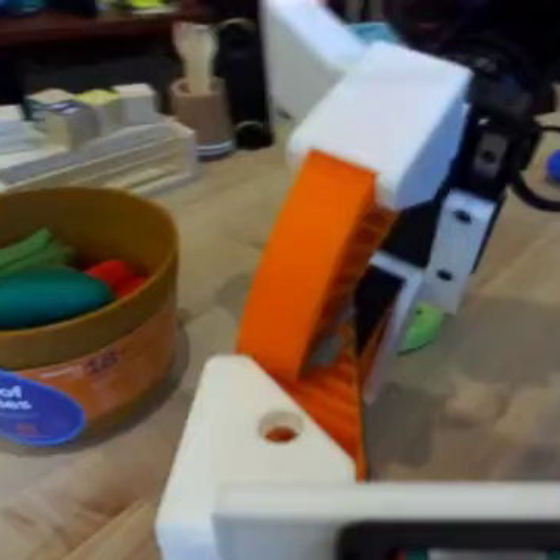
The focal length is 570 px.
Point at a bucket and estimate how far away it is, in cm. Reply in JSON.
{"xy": [50, 381], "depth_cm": 27.4}
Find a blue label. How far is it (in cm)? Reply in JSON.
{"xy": [22, 409], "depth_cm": 28.4}
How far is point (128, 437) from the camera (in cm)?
32.8
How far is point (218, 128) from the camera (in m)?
0.603
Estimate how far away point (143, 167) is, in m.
0.535
